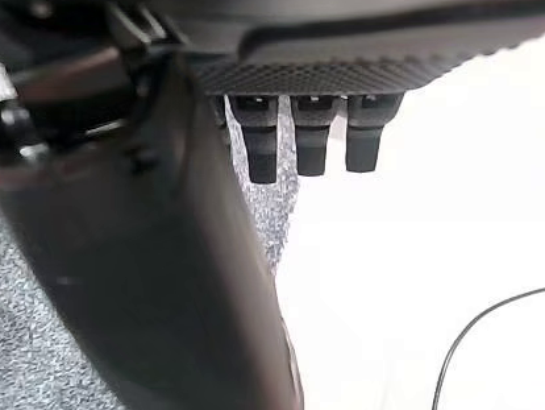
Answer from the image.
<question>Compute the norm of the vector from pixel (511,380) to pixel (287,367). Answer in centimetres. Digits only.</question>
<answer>45.8</answer>
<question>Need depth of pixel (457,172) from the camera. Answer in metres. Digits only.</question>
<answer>0.558</answer>
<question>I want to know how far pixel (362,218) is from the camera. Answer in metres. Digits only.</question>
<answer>0.521</answer>
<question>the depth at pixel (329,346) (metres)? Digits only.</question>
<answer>0.450</answer>
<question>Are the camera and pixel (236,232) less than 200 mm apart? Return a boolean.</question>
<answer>True</answer>
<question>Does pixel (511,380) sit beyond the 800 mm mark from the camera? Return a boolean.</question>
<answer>False</answer>
